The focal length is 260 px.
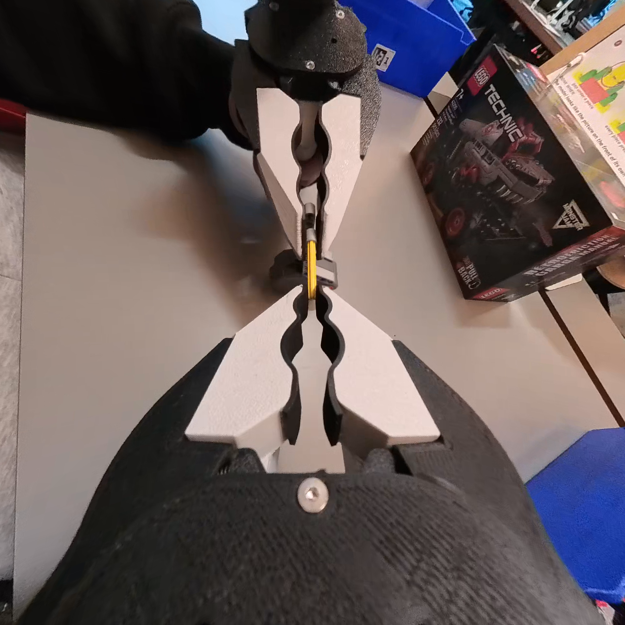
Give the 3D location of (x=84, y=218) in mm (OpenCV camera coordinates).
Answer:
(-170, -70, 195)

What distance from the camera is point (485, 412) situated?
0.886 feet

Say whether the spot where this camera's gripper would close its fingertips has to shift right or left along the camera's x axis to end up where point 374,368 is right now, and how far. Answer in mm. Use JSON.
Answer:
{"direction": "right", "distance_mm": 19}

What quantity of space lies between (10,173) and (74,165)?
8.5 centimetres

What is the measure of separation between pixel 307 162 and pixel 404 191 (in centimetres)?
21.9

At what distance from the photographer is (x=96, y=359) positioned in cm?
16.5

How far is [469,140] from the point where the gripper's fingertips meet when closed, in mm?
329

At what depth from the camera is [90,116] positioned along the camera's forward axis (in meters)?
0.22

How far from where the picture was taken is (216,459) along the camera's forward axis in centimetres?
5.9

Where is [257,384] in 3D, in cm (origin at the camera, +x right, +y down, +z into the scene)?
(-1.6, 2.1, 7.7)

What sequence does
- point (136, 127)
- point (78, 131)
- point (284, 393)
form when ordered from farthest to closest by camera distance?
point (136, 127), point (78, 131), point (284, 393)

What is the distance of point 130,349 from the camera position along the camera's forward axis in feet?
0.57

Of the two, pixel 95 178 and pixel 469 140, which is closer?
pixel 95 178

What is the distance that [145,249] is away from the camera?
0.20 meters

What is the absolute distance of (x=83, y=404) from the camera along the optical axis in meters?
0.15

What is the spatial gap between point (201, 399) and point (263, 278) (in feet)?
0.56

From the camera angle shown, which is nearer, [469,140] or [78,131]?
[78,131]

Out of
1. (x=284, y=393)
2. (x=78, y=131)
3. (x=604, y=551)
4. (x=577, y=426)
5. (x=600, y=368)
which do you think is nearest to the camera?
(x=284, y=393)

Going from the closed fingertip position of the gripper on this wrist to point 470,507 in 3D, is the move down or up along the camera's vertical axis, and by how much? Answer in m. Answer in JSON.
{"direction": "down", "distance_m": 0.051}

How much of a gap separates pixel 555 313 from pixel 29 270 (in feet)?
1.97

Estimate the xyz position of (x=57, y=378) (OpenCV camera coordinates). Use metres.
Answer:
(-0.151, 0.039, 0.155)

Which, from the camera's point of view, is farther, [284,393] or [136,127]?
[136,127]

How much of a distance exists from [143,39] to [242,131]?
3.70 inches

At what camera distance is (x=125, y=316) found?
0.18 m

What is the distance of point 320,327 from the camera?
0.774ft

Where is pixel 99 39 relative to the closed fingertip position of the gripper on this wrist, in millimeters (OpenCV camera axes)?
(-154, -182, 36)

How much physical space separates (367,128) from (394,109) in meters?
0.40
